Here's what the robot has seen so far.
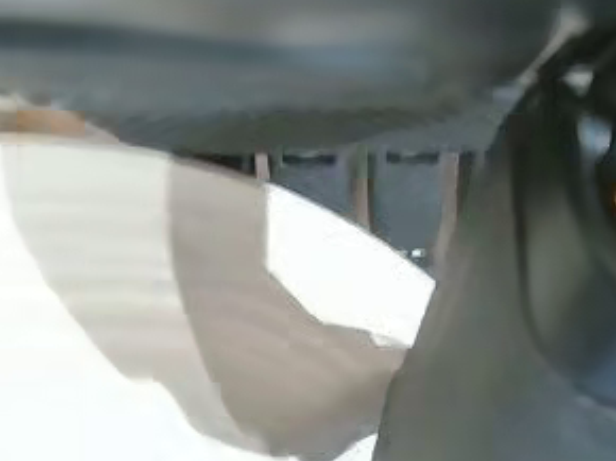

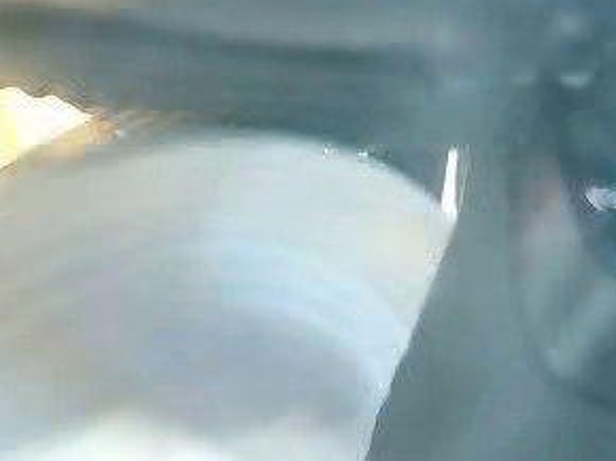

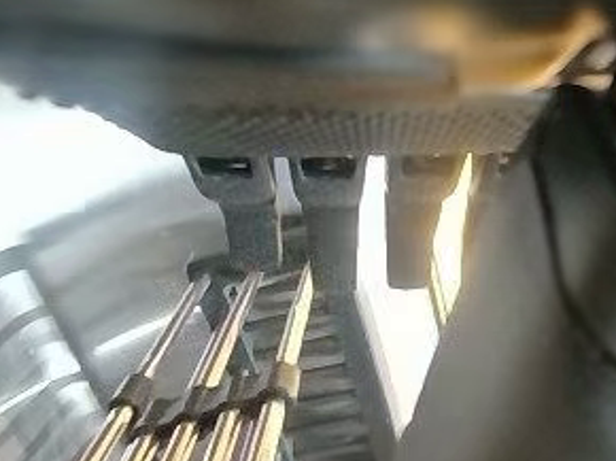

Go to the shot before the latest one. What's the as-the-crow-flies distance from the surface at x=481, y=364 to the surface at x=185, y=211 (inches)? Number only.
2.1
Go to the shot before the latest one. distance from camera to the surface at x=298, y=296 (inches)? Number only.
4.0
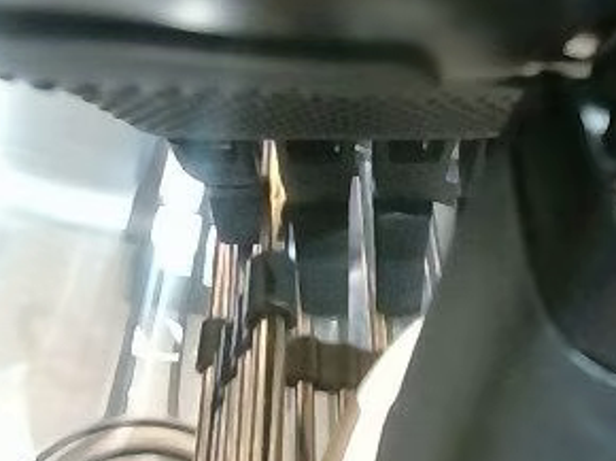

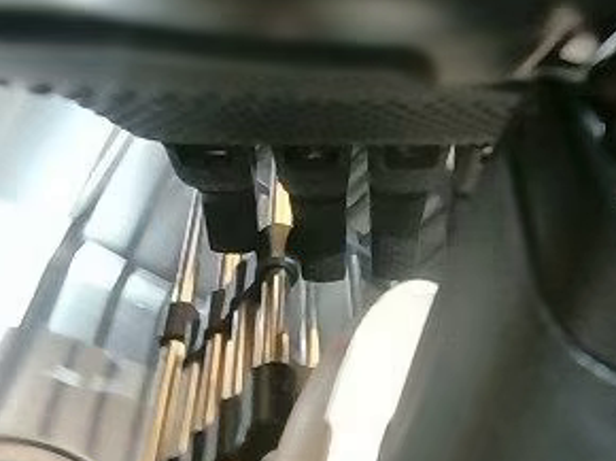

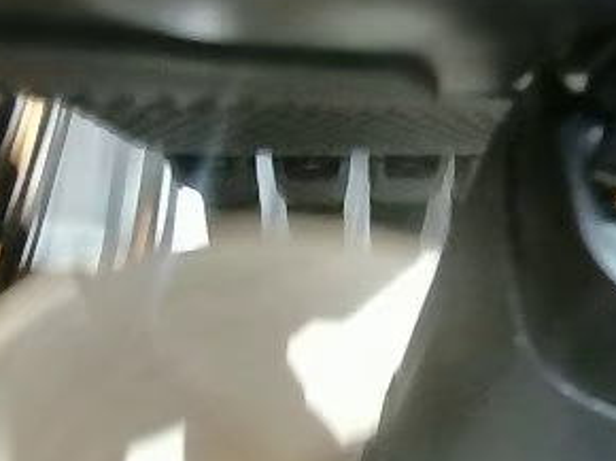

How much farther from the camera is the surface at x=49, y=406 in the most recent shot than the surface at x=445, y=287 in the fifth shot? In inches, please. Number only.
2.6
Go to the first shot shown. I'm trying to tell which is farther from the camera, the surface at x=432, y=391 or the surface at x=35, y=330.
surface at x=35, y=330
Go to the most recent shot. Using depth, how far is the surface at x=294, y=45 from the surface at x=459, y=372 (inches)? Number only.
1.4
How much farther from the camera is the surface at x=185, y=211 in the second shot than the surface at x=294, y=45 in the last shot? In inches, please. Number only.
1.6
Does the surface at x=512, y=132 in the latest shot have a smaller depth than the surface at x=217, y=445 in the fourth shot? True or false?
True
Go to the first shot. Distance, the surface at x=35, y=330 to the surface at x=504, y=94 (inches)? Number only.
3.5
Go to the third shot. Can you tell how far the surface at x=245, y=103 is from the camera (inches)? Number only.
2.9
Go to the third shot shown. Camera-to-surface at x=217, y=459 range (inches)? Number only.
8.4
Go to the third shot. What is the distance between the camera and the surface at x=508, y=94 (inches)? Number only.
2.4
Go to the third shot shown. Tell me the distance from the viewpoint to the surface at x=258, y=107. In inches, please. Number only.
2.9
